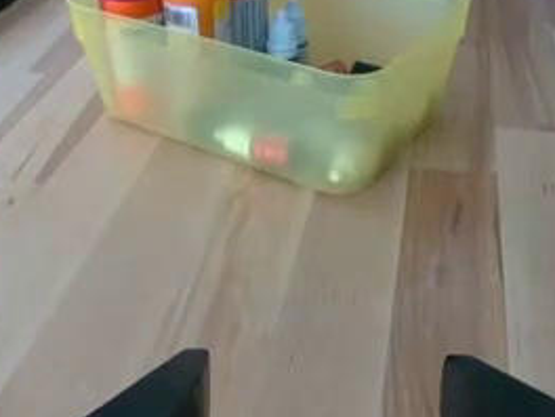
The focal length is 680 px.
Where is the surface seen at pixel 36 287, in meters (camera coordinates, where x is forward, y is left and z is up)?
(0.288, 0.103, -0.034)

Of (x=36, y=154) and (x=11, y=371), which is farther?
(x=36, y=154)

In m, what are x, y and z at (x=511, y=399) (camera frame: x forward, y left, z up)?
(0.086, -0.030, -0.025)

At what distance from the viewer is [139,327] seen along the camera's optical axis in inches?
10.53

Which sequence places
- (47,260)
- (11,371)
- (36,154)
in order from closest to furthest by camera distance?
(11,371)
(47,260)
(36,154)

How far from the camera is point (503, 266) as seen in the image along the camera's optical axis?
0.962 feet

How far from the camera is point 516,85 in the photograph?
42.8cm

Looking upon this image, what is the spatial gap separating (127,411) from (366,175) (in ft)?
0.893

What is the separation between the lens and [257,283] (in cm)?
28.7

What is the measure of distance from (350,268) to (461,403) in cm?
19.8

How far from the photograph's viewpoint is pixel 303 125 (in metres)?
0.325

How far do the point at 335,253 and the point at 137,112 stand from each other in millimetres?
155

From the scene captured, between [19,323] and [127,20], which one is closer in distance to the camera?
[19,323]

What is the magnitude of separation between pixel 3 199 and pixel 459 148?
0.782 feet

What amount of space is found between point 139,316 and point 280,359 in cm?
6.1

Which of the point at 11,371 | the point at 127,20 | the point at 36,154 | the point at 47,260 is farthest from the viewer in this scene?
the point at 36,154

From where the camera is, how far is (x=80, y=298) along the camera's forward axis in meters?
0.282

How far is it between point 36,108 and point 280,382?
25.5 cm

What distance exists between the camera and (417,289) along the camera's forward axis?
28.3 centimetres

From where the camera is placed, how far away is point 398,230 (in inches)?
12.40

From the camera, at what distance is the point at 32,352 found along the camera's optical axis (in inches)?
10.15

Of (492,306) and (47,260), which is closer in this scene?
(492,306)

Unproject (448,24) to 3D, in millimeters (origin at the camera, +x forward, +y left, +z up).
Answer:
(344, -84, 90)
